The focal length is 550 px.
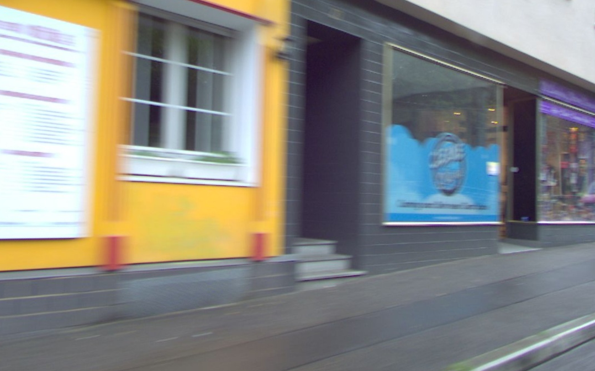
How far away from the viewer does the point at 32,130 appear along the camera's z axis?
413cm

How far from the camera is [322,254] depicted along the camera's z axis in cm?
714

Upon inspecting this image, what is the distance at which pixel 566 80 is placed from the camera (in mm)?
11620

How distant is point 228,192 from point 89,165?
4.87ft

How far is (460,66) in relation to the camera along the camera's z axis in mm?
8648

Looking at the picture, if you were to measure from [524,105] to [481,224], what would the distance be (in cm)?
329

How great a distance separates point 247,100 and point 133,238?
198cm

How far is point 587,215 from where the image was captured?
12814 millimetres

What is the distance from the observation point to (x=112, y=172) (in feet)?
15.0

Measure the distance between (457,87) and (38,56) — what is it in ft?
25.3

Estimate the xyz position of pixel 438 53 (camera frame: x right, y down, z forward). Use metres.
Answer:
(2.07, -1.87, 8.23)

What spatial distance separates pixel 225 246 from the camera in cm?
547

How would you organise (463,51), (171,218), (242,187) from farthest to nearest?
(463,51)
(242,187)
(171,218)

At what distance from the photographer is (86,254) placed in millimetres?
4468

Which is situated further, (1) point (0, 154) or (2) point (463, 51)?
(2) point (463, 51)

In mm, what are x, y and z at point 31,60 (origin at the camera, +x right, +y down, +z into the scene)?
(-2094, -946, 4143)

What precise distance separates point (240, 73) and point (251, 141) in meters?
0.77

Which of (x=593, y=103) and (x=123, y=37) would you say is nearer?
(x=123, y=37)

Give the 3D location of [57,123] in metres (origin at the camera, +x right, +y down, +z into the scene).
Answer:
(-1.94, -0.48, 4.26)

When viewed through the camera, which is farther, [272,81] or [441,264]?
[441,264]

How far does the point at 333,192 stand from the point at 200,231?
2.62 metres

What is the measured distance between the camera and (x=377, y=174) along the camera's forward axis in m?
7.17

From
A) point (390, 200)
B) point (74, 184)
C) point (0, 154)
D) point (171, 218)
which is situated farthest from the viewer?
point (390, 200)
